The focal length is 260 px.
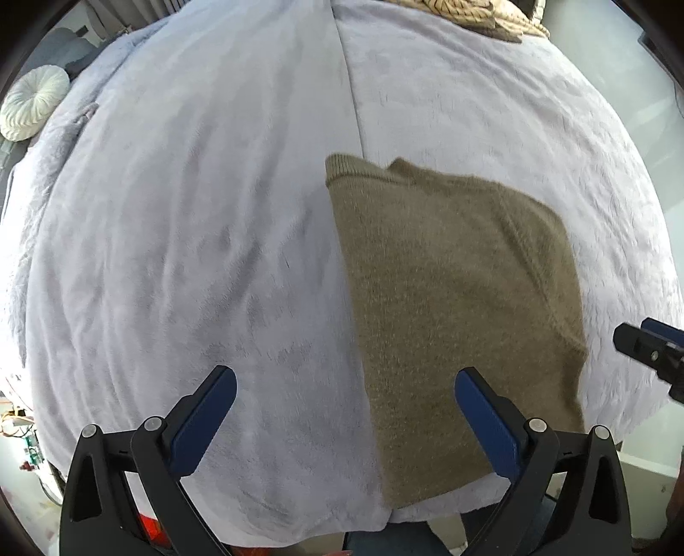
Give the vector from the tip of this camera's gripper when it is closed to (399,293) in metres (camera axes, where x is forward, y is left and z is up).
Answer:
(0.057, -0.039, 0.032)

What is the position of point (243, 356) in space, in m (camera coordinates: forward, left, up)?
(0.226, 0.096, -0.062)

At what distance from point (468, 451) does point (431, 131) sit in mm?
342

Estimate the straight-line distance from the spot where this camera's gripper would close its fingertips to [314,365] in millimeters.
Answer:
104

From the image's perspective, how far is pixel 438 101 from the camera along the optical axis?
0.919 feet

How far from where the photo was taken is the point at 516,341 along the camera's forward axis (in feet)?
0.608

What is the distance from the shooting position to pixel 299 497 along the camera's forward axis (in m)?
0.198

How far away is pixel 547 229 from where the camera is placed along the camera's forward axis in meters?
0.213

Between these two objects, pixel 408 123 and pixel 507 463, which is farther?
pixel 408 123

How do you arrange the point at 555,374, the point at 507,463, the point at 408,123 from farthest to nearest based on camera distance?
the point at 408,123
the point at 555,374
the point at 507,463

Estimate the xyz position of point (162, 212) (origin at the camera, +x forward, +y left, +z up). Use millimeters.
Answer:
(242, 213, 90)

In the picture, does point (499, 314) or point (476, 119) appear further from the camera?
point (476, 119)

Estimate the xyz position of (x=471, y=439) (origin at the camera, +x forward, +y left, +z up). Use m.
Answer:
(0.166, -0.099, -0.117)

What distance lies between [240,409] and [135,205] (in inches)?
10.94

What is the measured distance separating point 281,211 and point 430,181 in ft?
0.494

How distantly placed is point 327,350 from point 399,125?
27.0 cm

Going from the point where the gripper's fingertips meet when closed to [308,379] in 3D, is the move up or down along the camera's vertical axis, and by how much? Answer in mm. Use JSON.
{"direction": "down", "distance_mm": 45}

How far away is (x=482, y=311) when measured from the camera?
189 mm

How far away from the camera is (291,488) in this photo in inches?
7.89

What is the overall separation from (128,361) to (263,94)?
38.3 centimetres

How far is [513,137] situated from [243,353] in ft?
1.446

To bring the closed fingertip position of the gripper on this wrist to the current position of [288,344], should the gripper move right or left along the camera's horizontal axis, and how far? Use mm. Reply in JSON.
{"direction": "left", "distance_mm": 52}

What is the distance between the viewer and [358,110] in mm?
275

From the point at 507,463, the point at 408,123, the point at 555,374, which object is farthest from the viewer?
the point at 408,123

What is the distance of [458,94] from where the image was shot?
282 mm

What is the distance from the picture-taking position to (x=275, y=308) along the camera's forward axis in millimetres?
236

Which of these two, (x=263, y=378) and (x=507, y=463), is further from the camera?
(x=263, y=378)
